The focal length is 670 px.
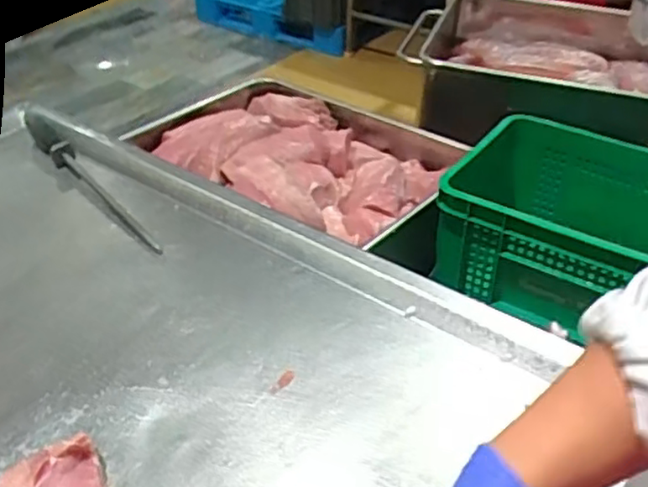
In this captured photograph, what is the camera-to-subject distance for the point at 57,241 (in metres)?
0.891

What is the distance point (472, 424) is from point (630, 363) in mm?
318

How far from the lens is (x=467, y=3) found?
2289 mm

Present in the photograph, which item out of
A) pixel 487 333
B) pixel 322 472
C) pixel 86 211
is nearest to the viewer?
pixel 322 472

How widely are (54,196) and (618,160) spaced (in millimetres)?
1060

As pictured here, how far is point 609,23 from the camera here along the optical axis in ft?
7.568

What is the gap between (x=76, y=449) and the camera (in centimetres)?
60.4

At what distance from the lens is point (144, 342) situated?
0.760 meters

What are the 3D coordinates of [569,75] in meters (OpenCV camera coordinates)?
(0.829, -0.569, 2.272)

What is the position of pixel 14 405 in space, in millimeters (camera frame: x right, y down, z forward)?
(-318, 167, 691)

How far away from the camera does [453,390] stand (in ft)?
2.279

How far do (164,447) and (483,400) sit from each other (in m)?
0.322

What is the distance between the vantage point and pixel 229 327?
78.2cm

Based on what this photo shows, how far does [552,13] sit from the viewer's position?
7.643ft

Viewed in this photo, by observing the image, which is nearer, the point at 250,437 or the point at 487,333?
the point at 250,437

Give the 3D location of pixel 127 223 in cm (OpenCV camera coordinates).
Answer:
(-27.2, -2.7, 93.0)

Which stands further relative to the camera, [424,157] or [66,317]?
[424,157]

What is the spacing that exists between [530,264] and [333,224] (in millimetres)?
361

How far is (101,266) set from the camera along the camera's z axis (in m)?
0.868

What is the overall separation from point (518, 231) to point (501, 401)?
20.64 inches

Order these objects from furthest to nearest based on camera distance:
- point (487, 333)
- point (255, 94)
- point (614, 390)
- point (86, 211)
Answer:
point (255, 94) > point (86, 211) > point (487, 333) > point (614, 390)

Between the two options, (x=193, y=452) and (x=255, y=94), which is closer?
(x=193, y=452)

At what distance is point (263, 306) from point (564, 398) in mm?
454
